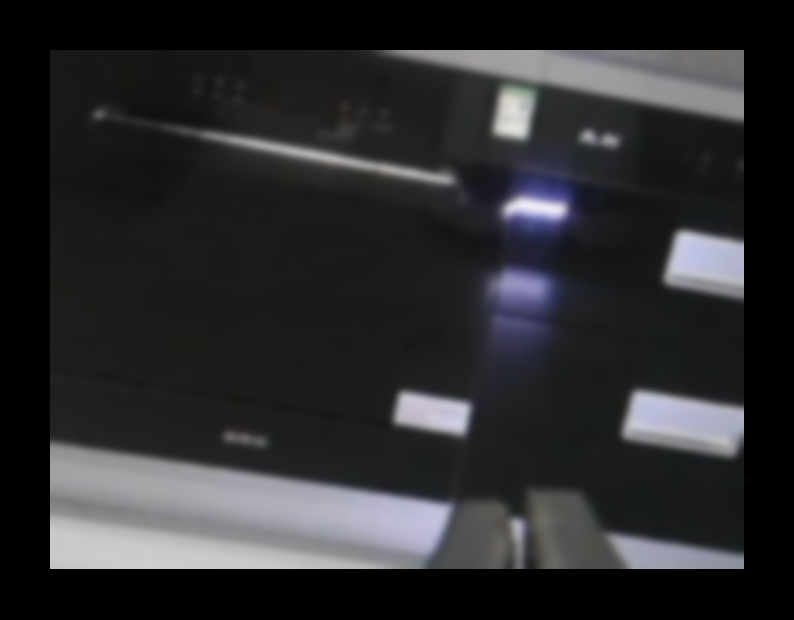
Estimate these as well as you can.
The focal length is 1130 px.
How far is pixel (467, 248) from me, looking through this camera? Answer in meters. Looks like 1.45 m.
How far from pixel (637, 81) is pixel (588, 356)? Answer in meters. Roughly 0.38 m in a straight line.
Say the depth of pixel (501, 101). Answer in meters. Somewhere near 1.37 m.
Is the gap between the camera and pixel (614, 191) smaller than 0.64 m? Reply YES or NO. NO
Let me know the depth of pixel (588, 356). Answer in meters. Estimated at 1.51 m.
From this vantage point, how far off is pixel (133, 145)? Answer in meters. 1.42 m.
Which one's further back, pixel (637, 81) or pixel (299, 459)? pixel (299, 459)
